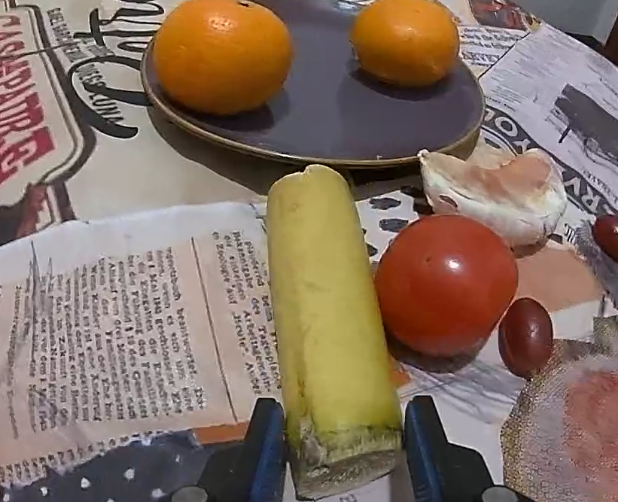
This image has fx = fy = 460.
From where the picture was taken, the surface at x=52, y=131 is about 0.21 m away.
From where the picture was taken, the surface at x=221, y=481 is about 0.08 m away.
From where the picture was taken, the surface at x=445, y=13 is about 0.25 m away.
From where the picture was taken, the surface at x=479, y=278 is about 0.14 m away.
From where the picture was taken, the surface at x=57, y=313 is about 0.15 m away.
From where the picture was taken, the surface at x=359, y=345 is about 0.12 m away.
